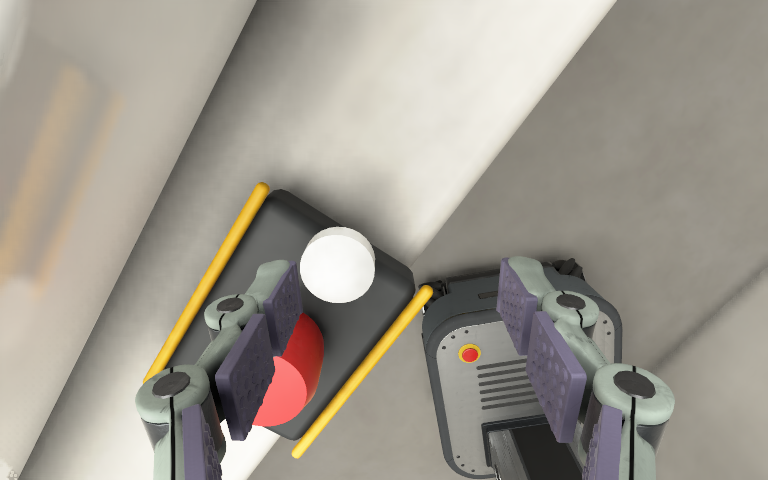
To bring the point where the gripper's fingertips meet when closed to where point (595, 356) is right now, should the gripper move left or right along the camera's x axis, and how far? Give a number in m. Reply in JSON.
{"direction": "right", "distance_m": 0.046}

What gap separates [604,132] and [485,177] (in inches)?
11.33

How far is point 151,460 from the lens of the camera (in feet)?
1.000

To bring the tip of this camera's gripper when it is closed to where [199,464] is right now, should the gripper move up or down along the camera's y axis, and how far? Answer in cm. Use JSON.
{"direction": "down", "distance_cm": 1.9}

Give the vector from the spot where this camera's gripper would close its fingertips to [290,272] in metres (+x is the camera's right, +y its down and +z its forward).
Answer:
(-0.038, -0.010, 0.002)

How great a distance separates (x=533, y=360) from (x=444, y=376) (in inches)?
31.19

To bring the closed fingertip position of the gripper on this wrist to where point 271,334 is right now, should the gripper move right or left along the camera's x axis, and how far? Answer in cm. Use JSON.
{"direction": "left", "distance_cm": 4.1}

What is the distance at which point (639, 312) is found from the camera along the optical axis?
108.7 cm

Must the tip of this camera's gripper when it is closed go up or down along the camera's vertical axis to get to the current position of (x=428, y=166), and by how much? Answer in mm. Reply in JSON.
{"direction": "up", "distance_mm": 64}

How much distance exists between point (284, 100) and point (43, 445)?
1.048 ft

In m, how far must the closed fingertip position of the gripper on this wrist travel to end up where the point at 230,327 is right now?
0.055

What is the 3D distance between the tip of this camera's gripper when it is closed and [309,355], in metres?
0.078

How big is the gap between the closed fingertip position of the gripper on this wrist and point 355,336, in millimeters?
100

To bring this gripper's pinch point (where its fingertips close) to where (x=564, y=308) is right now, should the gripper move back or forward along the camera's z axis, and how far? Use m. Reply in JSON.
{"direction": "back", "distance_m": 0.027}

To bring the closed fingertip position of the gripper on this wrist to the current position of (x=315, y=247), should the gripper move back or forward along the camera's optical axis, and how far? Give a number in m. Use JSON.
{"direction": "forward", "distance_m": 0.046}

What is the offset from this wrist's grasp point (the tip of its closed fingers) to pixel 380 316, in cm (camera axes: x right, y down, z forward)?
(-0.7, 2.1, 8.7)

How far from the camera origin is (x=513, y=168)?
0.948 meters

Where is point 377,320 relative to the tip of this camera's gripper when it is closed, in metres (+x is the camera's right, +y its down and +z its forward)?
(-0.009, 0.024, 0.087)

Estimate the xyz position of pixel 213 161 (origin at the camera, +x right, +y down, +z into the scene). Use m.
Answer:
(-0.097, -0.045, 0.226)

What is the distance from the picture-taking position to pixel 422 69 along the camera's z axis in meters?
0.209
